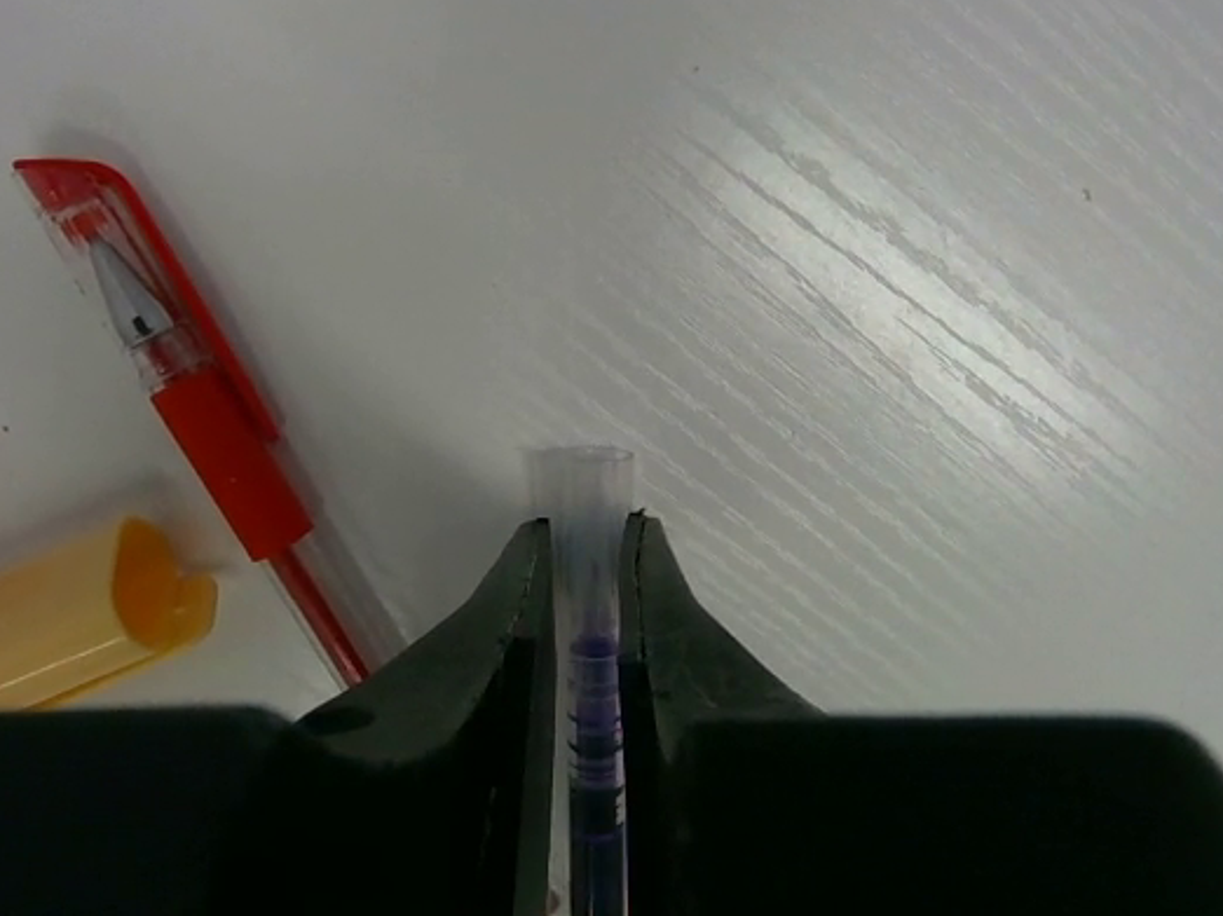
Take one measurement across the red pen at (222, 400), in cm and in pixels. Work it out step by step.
Physical size ~ 1.3 cm
Edge pixels: (169, 433), (252, 383)
Apparent size = sqrt((252 - 169)**2 + (433 - 383)**2) = 97 px
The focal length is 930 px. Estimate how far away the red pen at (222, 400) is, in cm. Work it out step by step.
Depth = focal length * physical size / apparent size = 930 * 1.3 / 97 = 12.5 cm
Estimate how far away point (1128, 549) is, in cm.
16.2
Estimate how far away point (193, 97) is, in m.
0.13
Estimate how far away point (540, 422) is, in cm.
14.7
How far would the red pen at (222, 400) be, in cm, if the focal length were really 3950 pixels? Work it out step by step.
Depth = focal length * physical size / apparent size = 3950 * 1.3 / 97 = 52.9 cm
